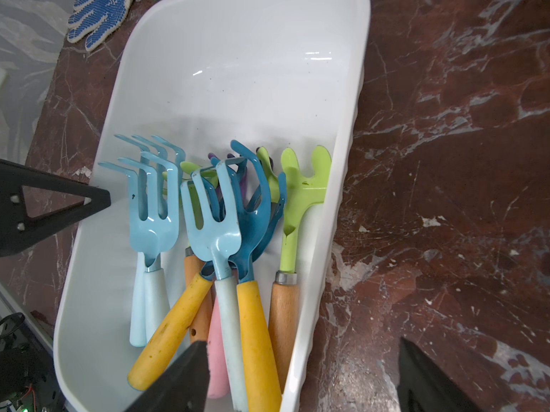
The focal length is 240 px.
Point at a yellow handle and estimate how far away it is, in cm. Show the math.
Position in the image: (263, 394)
Opposite edges: (242, 355), (272, 352)
Span in the image = sqrt((272 - 242)^2 + (355 - 352)^2) = 30 px
Actual span ≈ 2.1 cm
Depth = focal length * actual span / span in the image = 240 * 2.1 / 30 = 16.8 cm
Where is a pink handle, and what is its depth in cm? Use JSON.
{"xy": [219, 385], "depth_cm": 20.6}
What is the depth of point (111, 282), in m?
0.26
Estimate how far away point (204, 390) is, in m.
0.09
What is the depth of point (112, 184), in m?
0.24
